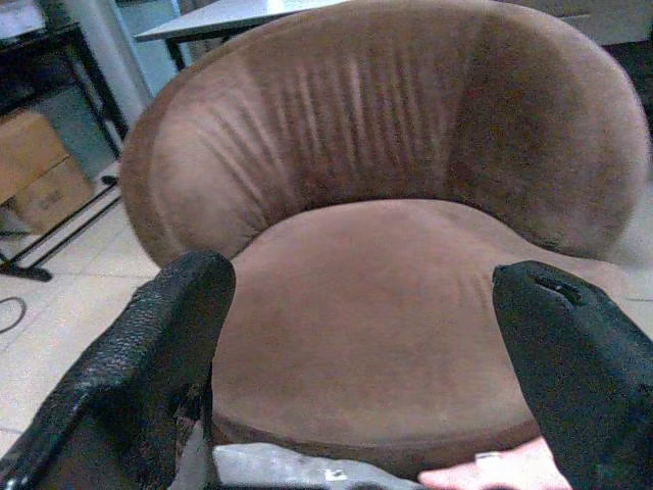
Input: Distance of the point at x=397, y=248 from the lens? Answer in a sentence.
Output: The distance from the camera to the point at x=397, y=248 is 72 cm.
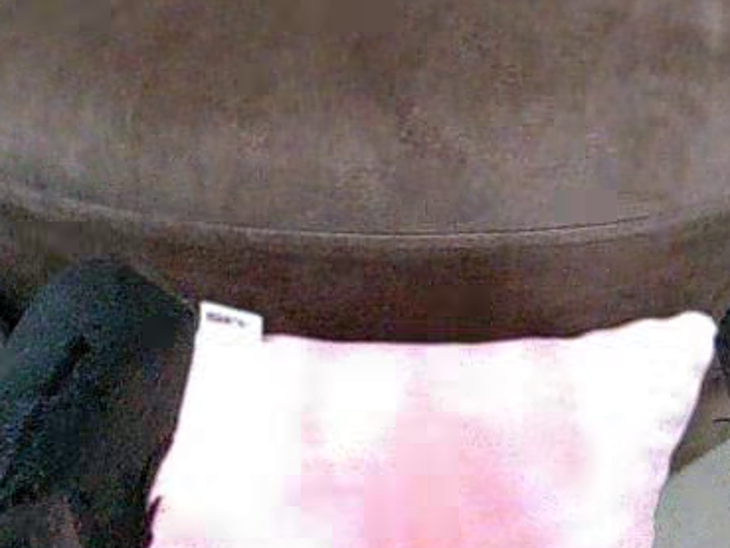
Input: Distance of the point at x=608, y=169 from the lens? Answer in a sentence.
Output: The distance from the camera to the point at x=608, y=169 is 29 cm.
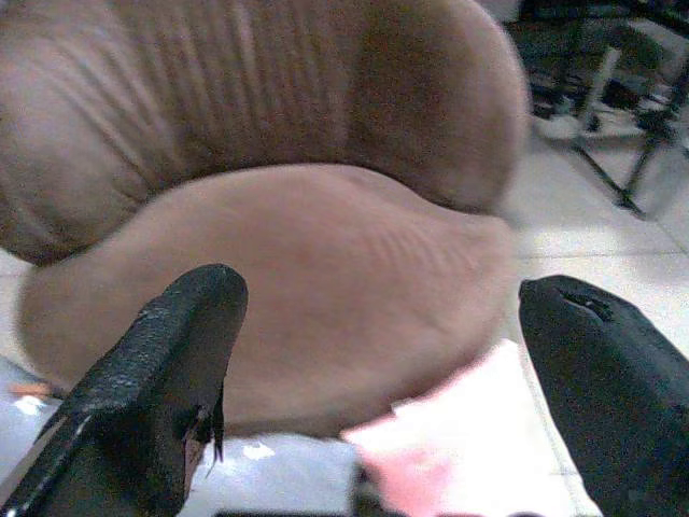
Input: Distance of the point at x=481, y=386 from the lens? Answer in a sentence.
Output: The distance from the camera to the point at x=481, y=386 is 59 cm.
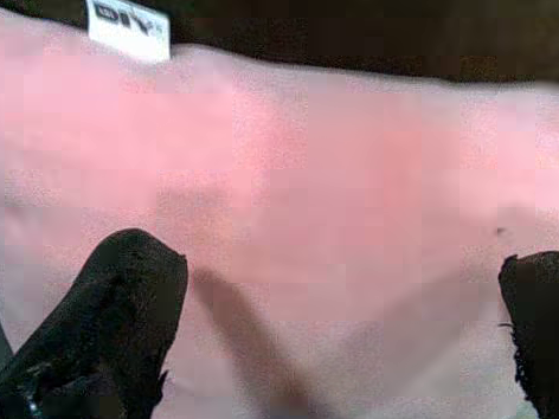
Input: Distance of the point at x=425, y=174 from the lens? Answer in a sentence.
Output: The distance from the camera to the point at x=425, y=174 is 13 cm.
